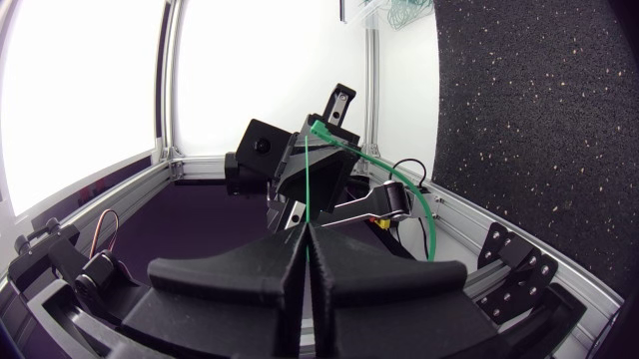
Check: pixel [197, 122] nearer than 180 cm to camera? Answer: yes
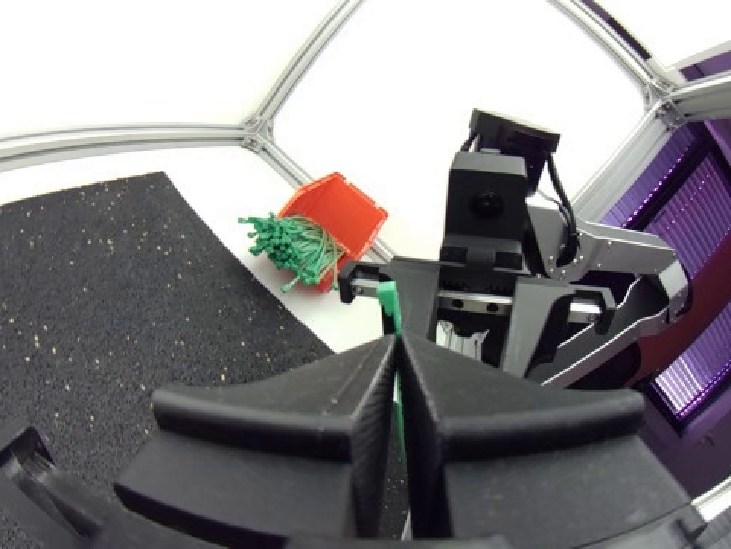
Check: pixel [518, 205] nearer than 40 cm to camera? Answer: yes
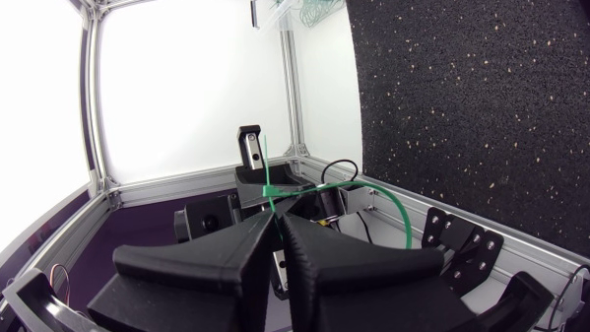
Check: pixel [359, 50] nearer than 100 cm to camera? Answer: yes
